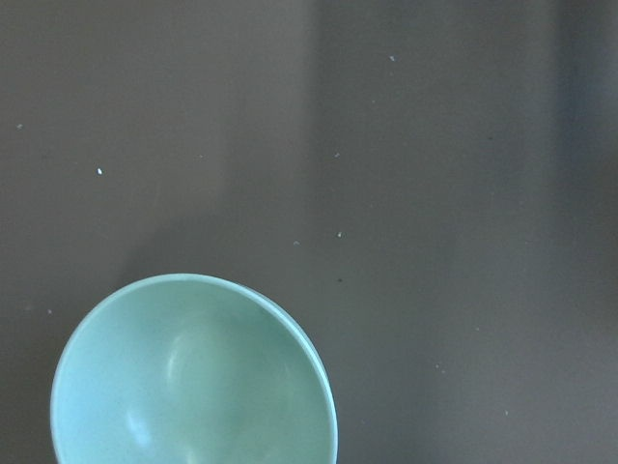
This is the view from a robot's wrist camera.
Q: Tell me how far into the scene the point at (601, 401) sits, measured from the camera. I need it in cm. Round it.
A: 22 centimetres.
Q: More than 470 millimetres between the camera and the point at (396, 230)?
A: No.
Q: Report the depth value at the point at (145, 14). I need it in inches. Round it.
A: 10 inches.
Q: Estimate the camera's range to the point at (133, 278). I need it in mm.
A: 265 millimetres.
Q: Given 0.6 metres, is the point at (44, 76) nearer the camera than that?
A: Yes.
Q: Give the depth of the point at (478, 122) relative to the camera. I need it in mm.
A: 229 millimetres.
